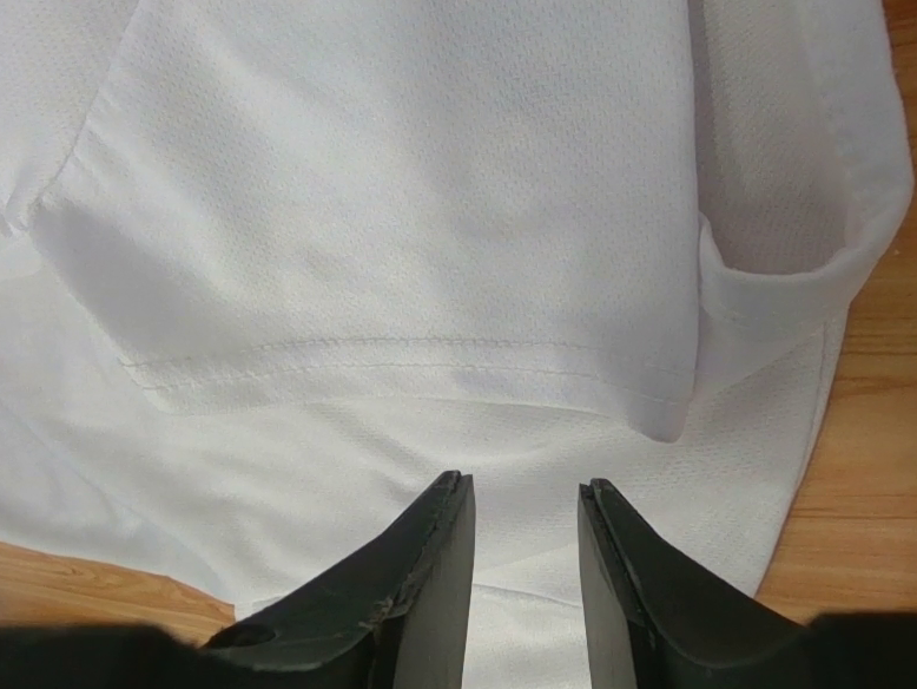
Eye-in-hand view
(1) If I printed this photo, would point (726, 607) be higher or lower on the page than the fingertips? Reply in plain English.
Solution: Point (726, 607) is lower in the photo.
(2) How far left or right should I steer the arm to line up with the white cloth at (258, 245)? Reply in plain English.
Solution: 67 millimetres left, more or less.
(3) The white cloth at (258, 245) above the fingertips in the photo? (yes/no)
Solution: Yes.
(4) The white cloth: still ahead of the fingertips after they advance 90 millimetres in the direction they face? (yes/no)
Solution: no
